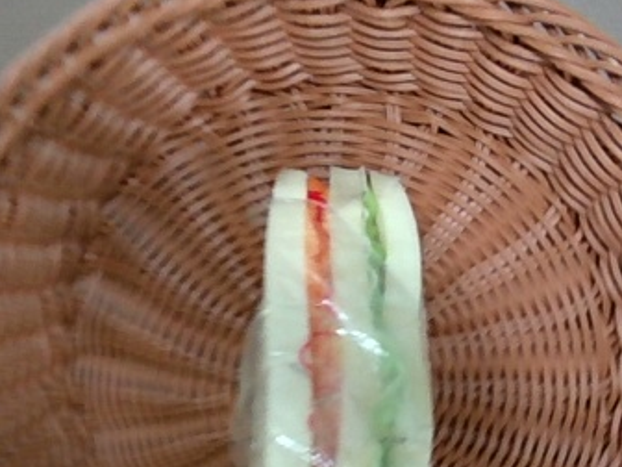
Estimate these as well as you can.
From this vantage point, how far off is the sandwich located at (335, 404)? Tell me briefly. The estimated depth of the sandwich located at (335, 404) from the camera is 7.5 inches.
From where the camera is, is pixel (87, 62) the more distant one compared to pixel (221, 210)? No.
Estimate the camera's range to pixel (554, 41). Tell me briefly. The distance from the camera to pixel (554, 41) is 8.7 inches.
i need the depth for pixel (256, 104)
Tell me briefly. The z-distance from the camera to pixel (256, 104) is 11.0 inches.
From this vantage point, how far off is pixel (350, 167)? Tell me briefly. The camera sees pixel (350, 167) at a depth of 10.7 inches.
How far does pixel (121, 121) lie from the point of view of this shot? Tell me briefly. Relative to the camera, pixel (121, 121) sits at a depth of 10.6 inches.
